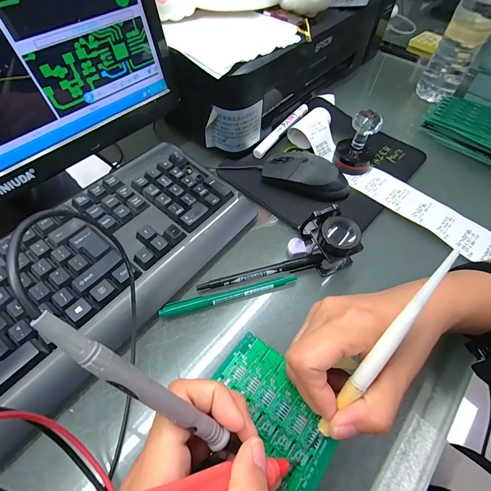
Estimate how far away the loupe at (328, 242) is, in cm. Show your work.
Opposite edges: (317, 210), (344, 269)
Real size across the line of sight ~ 6.8 cm
Size in the image = sqrt((344 - 317)**2 + (269 - 210)**2) = 65 px
Focal length ~ 280 px
Depth = focal length * real size / size in the image = 280 * 6.8 / 65 = 29.3 cm
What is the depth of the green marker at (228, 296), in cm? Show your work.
Opposite edges: (158, 313), (296, 280)
Real size across the line of sight ~ 14.3 cm
Size in the image = sqrt((296 - 158)**2 + (313 - 280)**2) = 142 px
Depth = focal length * real size / size in the image = 280 * 14.3 / 142 = 28.2 cm
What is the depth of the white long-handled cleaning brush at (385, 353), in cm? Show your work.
Opposite edges: (457, 250), (321, 433)
Real size across the line of sight ~ 13.3 cm
Size in the image = sqrt((457 - 321)**2 + (433 - 250)**2) = 228 px
Depth = focal length * real size / size in the image = 280 * 13.3 / 228 = 16.3 cm
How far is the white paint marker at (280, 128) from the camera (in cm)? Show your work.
Opposite edges: (254, 156), (306, 104)
Real size across the line of sight ~ 11.4 cm
Size in the image = sqrt((306 - 254)**2 + (156 - 104)**2) = 74 px
Depth = focal length * real size / size in the image = 280 * 11.4 / 74 = 43.1 cm
